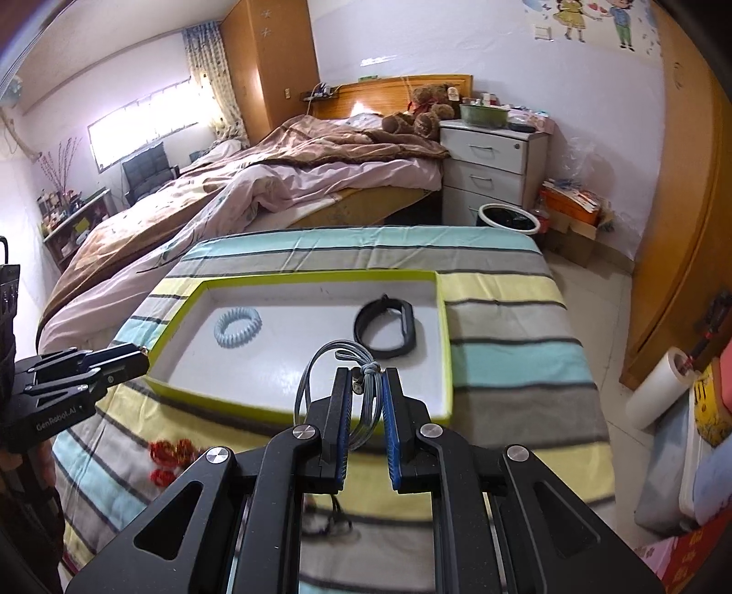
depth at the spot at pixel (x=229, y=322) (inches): 11
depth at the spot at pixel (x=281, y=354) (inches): 10
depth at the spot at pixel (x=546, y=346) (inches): 8
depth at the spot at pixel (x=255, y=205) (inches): 30
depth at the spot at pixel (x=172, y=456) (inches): 7
